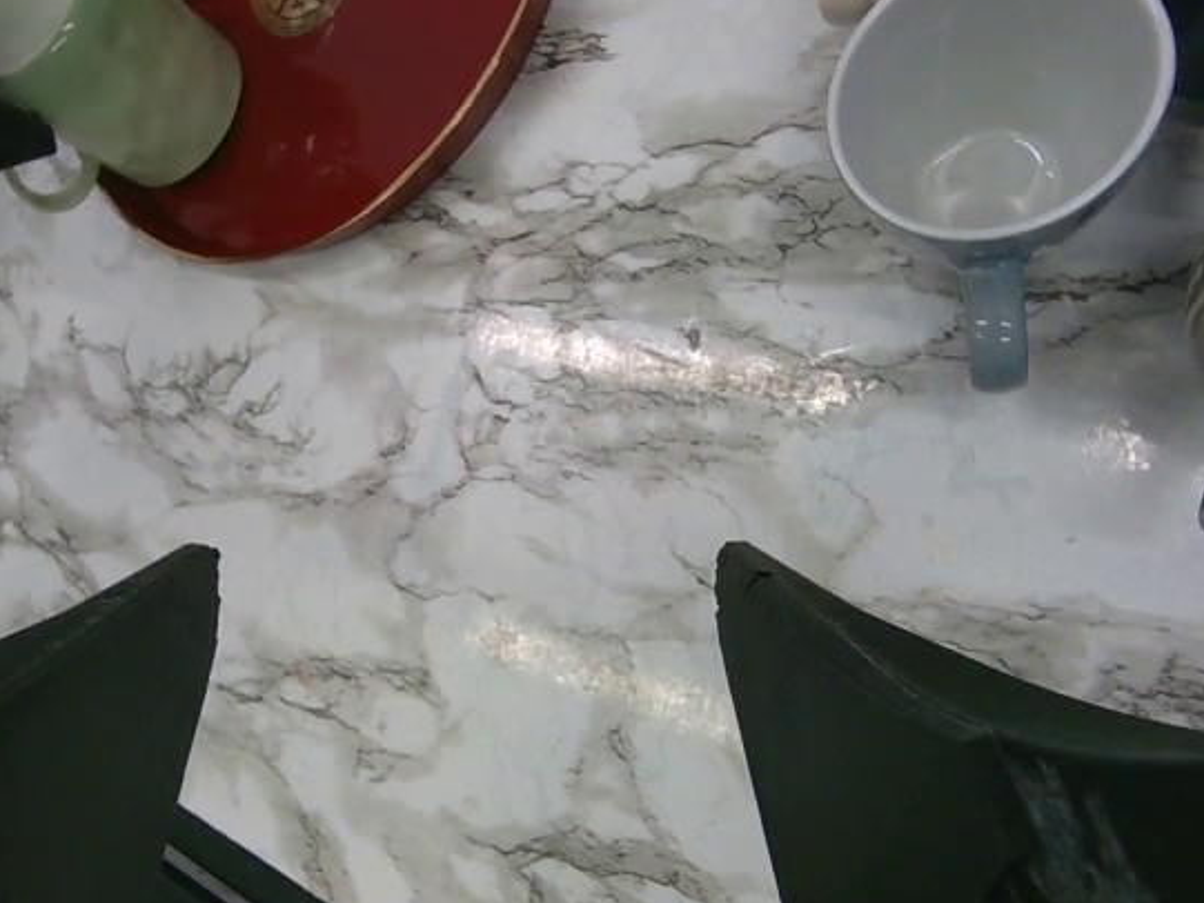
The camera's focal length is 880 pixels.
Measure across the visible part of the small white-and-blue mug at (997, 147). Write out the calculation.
Physical span ≈ 6.8 cm
Edges: (839, 65), (1105, 203)
Span in the image = √((1105 - 839)² + (203 - 65)²) = 300 px
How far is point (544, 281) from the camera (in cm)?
34.8
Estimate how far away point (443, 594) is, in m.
0.363
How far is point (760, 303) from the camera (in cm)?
30.5
